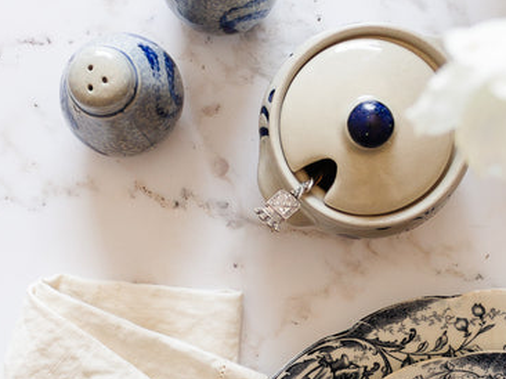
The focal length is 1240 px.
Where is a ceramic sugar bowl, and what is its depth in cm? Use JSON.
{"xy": [354, 136], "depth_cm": 52.7}
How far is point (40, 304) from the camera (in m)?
0.590
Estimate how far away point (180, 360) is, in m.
0.600
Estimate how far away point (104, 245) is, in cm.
61.3
